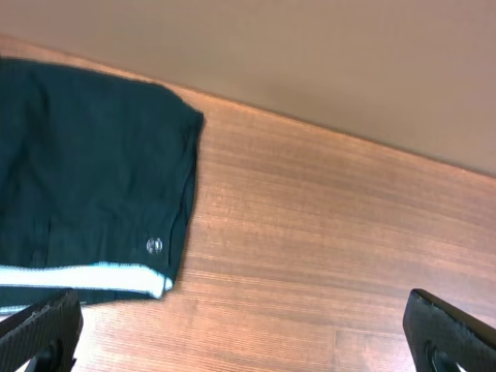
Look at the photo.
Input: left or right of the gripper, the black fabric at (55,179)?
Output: left
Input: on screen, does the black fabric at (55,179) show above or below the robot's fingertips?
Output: above
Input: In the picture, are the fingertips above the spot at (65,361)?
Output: yes
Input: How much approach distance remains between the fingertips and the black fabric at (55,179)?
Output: 24.0 cm
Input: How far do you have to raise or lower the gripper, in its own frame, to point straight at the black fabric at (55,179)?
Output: 7.2 cm down
